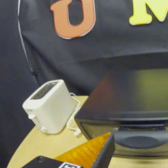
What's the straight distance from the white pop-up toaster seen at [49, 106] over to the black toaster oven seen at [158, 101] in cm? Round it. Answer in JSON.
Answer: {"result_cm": 38}
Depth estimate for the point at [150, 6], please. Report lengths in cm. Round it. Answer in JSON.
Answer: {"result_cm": 49}
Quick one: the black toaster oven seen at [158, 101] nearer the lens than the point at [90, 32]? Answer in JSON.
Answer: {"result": true}
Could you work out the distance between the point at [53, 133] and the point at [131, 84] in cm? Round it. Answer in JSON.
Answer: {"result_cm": 38}
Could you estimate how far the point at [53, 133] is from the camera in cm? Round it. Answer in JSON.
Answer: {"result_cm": 50}
